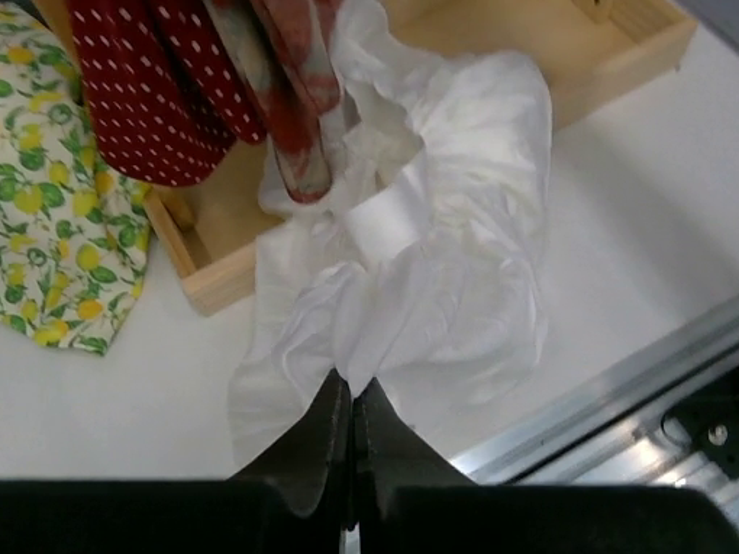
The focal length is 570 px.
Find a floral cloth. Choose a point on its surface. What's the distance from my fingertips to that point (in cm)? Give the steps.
Where the fingertips would meet: at (357, 389), depth ≈ 14.9 cm
Floral cloth: at (19, 222), depth ≈ 49.0 cm
Forward = object depth - fingertip depth = 49.0 - 14.9 = 34.1 cm
Right of the fingertips ≈ -30.0 cm
Down from the fingertips ≈ -10.1 cm
Straight-line distance = √(forward² + right² + down²) = √(34.1² + (-30.0)² + (-10.1)²) = 46.5 cm
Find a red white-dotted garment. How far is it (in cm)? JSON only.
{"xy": [170, 103], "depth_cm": 33.3}
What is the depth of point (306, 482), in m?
0.078
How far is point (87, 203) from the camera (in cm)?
49.1
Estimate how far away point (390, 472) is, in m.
0.083
